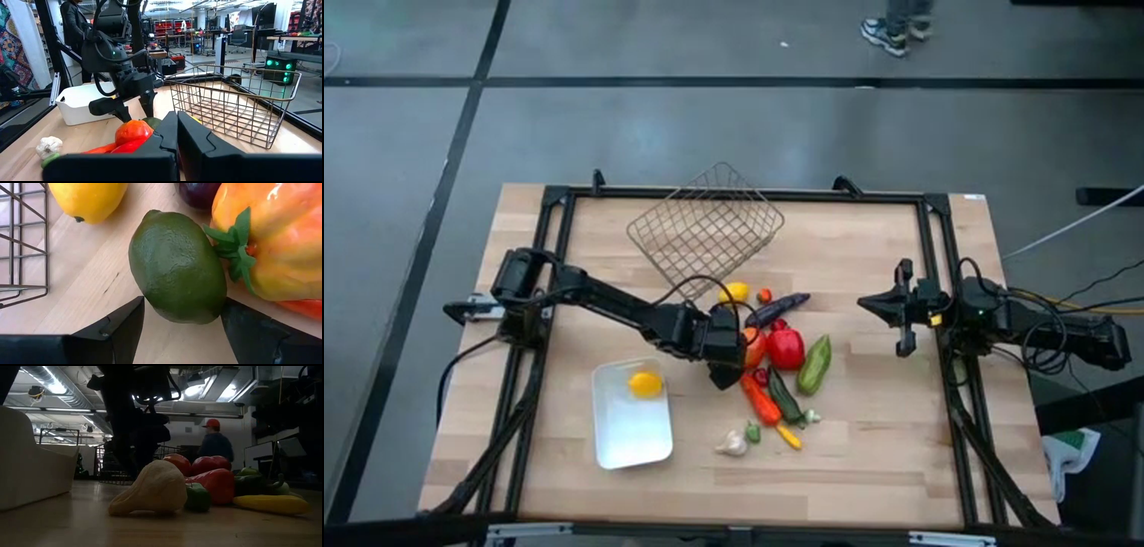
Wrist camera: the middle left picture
If the end effector should aim straight at the yellow lemon at (88,199), what in-plane move is needed in inches?
left by 2.2; up by 2.6
If the end effector should aim straight at the dark green lime-shaped fruit at (177,268), what in-plane move is needed in inches?
left by 0.1; up by 1.2
If the end effector should aim straight at the eggplant at (198,194), what in-plane move is needed in inches?
right by 0.5; up by 2.7
If the end effector should aim straight at the orange-red pepper at (274,239), what in-plane move is needed in inches?
right by 1.5; up by 1.8
Robot, how far forward along the gripper's axis is the yellow lemon at (88,199) from your fingertips in inches?
0.4
How far off is the dark green lime-shaped fruit at (177,268) from whoever took this picture in inches?
3.1
